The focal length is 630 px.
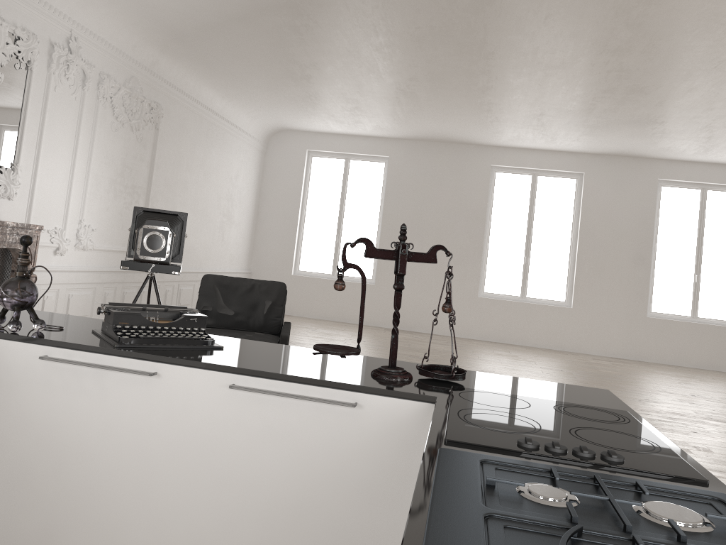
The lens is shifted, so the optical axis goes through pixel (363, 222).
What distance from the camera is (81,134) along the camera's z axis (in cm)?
709

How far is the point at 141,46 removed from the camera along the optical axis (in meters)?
7.96

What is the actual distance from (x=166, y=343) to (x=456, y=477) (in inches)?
50.1

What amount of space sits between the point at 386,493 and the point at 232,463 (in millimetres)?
450

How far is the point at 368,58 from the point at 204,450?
22.2 feet

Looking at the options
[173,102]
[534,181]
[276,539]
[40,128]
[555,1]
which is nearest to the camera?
[276,539]

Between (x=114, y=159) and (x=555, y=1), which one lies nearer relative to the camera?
(x=555, y=1)

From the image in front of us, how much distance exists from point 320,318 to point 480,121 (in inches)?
202

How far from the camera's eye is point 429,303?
12.4 meters

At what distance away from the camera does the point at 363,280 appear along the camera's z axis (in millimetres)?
1956

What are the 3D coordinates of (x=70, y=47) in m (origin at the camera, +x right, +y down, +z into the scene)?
(-3.13, -1.87, 6.71)

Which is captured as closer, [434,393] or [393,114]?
[434,393]

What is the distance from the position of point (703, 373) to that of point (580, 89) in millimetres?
5852

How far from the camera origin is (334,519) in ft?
5.75

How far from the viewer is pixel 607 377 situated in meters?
8.93

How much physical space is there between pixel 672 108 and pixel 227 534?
341 inches

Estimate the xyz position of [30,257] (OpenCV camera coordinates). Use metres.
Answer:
(-3.07, 0.32, 5.78)

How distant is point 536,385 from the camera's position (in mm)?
2113

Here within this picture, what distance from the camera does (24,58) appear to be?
6.10m

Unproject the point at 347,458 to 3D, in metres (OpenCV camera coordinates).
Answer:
(-0.04, 0.66, 1.76)

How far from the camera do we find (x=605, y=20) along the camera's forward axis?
6072 millimetres

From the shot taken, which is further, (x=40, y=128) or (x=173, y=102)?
(x=173, y=102)

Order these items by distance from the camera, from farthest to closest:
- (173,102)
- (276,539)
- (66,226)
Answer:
(173,102) → (66,226) → (276,539)
